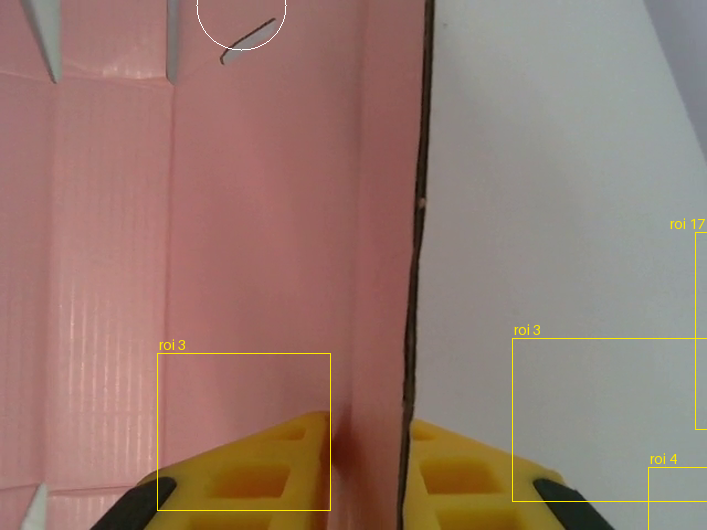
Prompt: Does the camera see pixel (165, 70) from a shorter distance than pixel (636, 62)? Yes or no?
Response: Yes

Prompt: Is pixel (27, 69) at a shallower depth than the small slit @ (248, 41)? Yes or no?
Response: Yes

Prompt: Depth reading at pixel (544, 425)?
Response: 25.9 centimeters

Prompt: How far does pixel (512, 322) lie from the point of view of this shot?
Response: 24.7 centimeters

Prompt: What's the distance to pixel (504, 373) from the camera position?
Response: 24.5 centimeters

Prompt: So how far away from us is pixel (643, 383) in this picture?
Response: 30.3 centimeters

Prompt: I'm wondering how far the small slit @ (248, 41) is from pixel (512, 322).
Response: 19.6 centimeters

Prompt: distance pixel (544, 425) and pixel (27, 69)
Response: 30.1 centimeters

